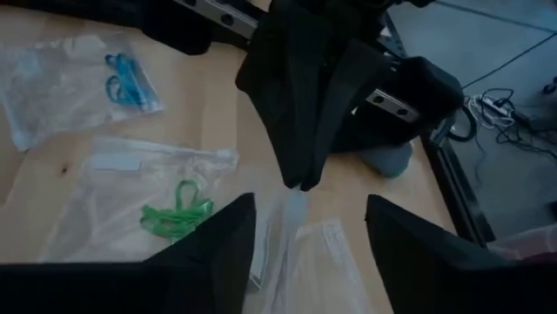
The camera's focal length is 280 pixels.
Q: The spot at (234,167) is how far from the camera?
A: 34.2 centimeters
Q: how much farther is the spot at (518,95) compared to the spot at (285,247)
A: 175.3 centimeters
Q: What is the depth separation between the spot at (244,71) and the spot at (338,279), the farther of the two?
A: 14.8 centimeters
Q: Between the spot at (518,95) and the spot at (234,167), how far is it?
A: 253.8 centimeters
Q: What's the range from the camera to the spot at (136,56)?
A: 38.7 centimeters
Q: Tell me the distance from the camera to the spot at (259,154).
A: 36.1 centimeters
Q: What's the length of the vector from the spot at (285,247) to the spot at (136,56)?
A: 32.3 centimeters
